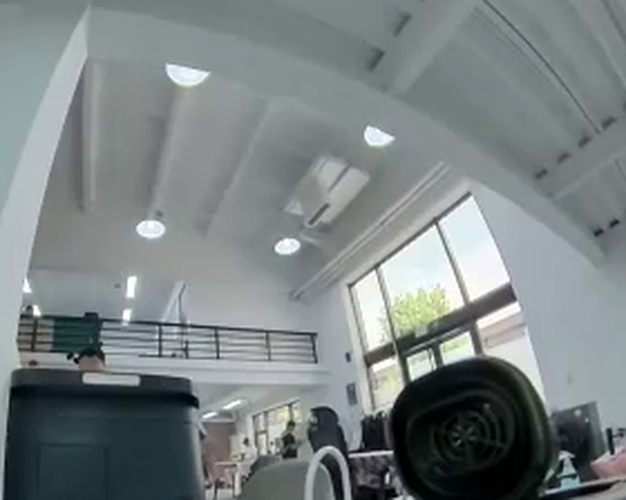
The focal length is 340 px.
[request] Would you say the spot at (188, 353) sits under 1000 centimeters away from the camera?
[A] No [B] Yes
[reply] B
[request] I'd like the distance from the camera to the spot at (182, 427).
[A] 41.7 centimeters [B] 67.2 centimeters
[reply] B
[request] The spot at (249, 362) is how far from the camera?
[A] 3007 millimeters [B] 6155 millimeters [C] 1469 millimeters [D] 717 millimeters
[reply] B
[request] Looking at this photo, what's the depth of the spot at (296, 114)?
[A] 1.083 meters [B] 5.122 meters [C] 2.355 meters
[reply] B
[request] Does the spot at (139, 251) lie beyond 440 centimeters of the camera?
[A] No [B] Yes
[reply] B
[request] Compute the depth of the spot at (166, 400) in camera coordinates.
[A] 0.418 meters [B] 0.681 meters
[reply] B
